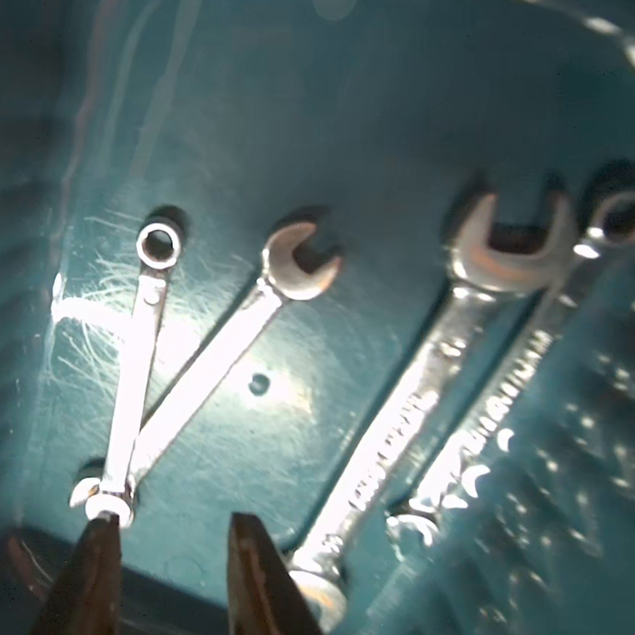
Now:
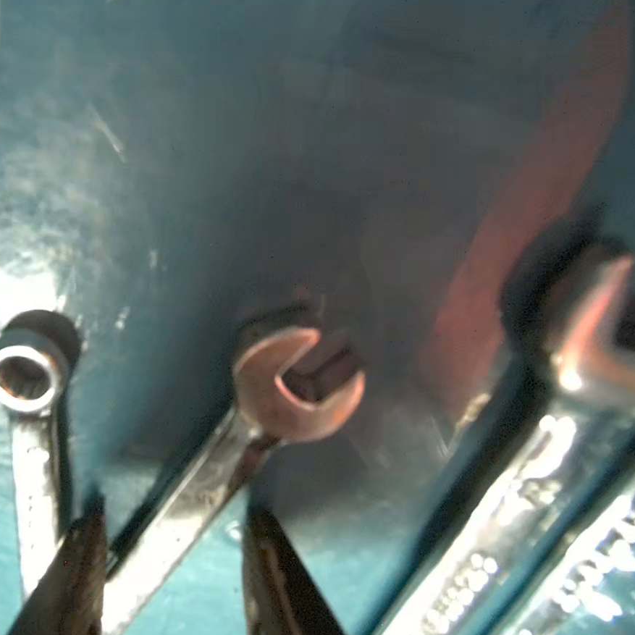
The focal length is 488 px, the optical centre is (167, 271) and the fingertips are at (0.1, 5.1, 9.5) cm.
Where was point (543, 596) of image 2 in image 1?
[459, 441]
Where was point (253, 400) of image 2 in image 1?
[273, 266]
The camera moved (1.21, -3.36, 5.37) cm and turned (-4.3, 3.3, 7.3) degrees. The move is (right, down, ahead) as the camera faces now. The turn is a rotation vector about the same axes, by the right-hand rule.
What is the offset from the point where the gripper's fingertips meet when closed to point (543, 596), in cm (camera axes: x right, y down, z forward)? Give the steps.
In image 1: (459, 441)
Lens distortion: small
Corrected for the turn = (459, 441) rotated by (4.3, -3.3, -7.3) degrees = (433, 362)
Shift in y = 362 - 596 = -234 px
Pixels from centre = 362 - 271 = 91 px
Depth = (focal length · move down - pixels from centre · move ahead) / shift = (488 · (-3.36) - 91 · 5.37) / (-234) = (-1639.68 - 488.67) / (-234) = -2128.35 / (-234) = 9.1 cm
Right of the camera ≈ 7.0 cm
Down from the camera ≈ 5.7 cm
Offset = (right, down, depth) - fingertips = (7.0, 5.7, 9.1) - (0.1, 5.1, 9.5) = (6.9, 0.6, -0.4) cm
If I closed now, would that point be between the fingertips? no
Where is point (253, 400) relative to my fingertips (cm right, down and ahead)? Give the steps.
In image 1: (273, 266)
Lens distortion: small
Corrected for the turn = (273, 266) rotated by (4.3, -3.3, -7.3) degrees = (241, 218)
Shift in y = 218 - 400 = -182 px
Pixels from centre = 218 - 271 = -53 px
Depth = (focal length · move down - pixels from centre · move ahead) / shift = (488 · (-3.36) - (-53) · 5.37) / (-182) = (-1639.68 - (-284.61)) / (-182) = -1355.07 / (-182) = 7.4 cm
Right of the camera ≈ 1.3 cm
Down from the camera ≈ 1.8 cm
Offset = (right, down, depth) - fingertips = (1.3, 1.8, 7.4) - (0.1, 5.1, 9.5) = (1.2, -3.3, -2.1) cm
If I closed now, would that point be between the fingertips? no
